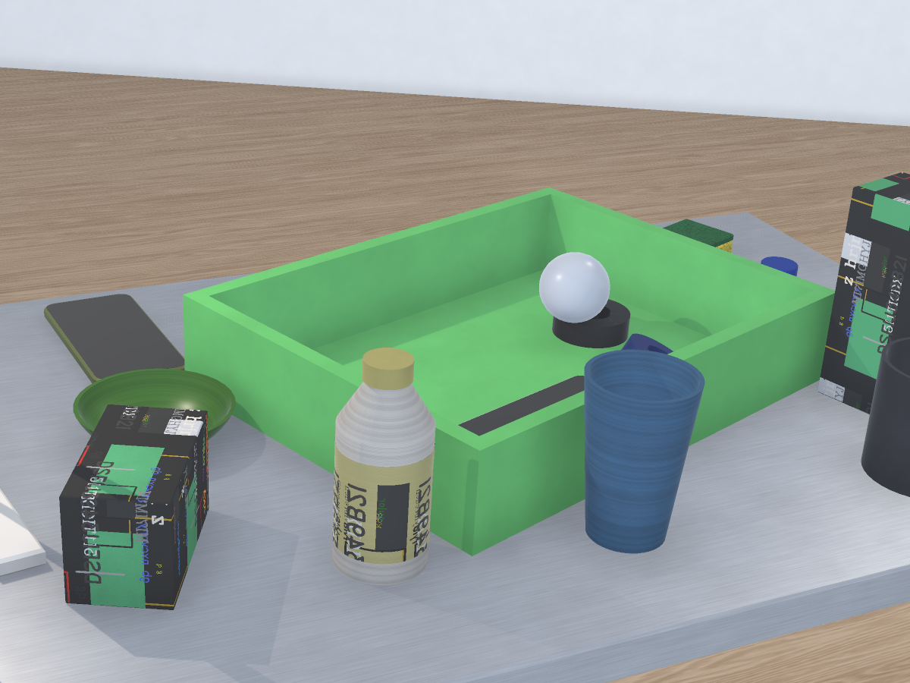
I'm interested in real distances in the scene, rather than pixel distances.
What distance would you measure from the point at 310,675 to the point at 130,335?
0.442 metres

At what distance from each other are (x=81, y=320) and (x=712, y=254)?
0.511m

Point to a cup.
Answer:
(635, 444)

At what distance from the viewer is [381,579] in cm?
91.4

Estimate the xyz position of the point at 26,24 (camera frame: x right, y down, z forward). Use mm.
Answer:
(-1222, -904, 4354)

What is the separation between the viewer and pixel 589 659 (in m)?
0.874

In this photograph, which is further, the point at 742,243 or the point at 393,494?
the point at 742,243

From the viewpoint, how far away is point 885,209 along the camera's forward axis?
1.104 m

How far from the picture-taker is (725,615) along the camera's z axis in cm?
91.0

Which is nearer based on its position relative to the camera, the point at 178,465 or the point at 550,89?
the point at 178,465

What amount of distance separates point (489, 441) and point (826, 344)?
364 millimetres

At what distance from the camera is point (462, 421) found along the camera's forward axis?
3.629 ft

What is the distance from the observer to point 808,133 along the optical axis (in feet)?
13.990

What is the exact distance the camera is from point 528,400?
1125mm

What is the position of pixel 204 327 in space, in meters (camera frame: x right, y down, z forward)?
(-0.180, -0.010, 1.097)

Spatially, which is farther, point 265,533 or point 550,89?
point 550,89

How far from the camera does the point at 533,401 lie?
1.123 metres

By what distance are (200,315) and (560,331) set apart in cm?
30.6
